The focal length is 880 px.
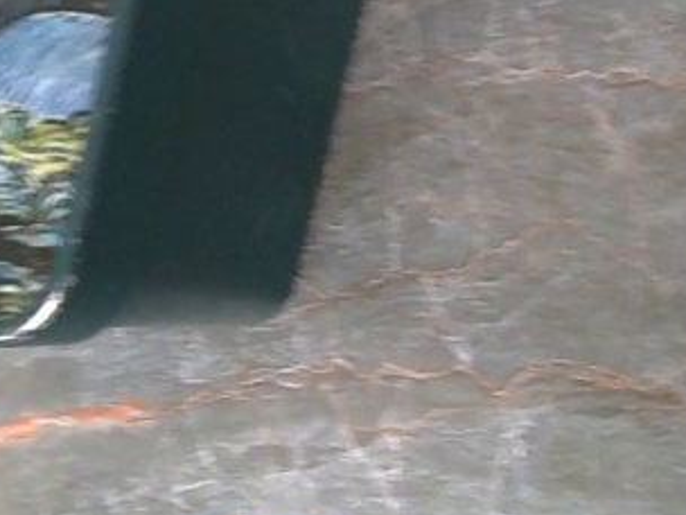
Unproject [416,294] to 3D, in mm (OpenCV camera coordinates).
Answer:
(14, 7, 176)

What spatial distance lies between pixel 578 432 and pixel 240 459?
2.79 inches

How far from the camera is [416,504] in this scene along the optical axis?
17.4cm

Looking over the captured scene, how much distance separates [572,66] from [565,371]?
5.6cm

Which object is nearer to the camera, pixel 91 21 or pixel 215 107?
pixel 91 21

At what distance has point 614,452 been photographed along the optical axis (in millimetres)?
160

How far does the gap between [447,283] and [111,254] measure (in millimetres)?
73

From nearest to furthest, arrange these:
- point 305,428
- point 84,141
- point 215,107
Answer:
point 84,141, point 215,107, point 305,428

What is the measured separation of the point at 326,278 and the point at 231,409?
3.6 cm

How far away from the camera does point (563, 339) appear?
0.541 feet

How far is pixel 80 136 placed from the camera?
11.8 centimetres

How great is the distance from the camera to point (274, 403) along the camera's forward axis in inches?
7.39

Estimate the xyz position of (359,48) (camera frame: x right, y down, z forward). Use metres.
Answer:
(0.003, -0.043, 0.183)

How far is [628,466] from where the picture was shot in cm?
16.0

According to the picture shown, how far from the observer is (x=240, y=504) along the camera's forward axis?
19.0 cm

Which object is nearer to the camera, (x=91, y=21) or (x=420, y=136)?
(x=91, y=21)

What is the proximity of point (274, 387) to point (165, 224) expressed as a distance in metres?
0.06

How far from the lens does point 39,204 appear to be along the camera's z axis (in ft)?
0.39

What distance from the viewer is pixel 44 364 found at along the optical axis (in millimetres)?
213

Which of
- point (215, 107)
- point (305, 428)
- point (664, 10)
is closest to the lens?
point (215, 107)

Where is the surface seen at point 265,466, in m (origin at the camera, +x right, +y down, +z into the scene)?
(-0.017, 0.044, 0.188)

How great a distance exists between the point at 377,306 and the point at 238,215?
39mm

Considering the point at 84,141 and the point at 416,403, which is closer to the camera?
the point at 84,141
